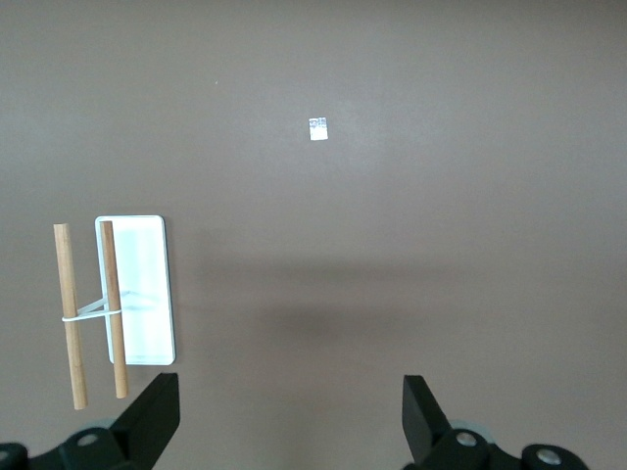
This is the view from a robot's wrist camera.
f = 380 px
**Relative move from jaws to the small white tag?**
Right 13 mm / up 195 mm / forward 398 mm.

